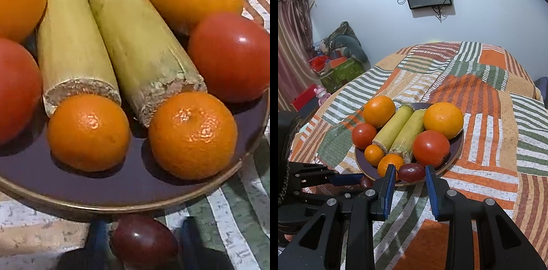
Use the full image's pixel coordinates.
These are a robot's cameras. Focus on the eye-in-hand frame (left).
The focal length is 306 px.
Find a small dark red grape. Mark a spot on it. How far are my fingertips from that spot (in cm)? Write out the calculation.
Where the fingertips would meet: at (145, 228), depth ≈ 13.1 cm
Small dark red grape: at (142, 241), depth ≈ 10.9 cm
Forward = object depth − fingertip depth = 10.9 − 13.1 = -2.2 cm
Right of the fingertips ≈ -0.1 cm
Down from the fingertips ≈ -0.1 cm
Total distance = √(forward² + right² + down²) = √((-2.2)² + (-0.1)² + (-0.1)²) = 2.2 cm
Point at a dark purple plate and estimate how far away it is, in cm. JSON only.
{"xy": [95, 189], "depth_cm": 12.1}
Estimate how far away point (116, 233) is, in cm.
11.2
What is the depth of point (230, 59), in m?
0.137
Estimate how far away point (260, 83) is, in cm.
14.4
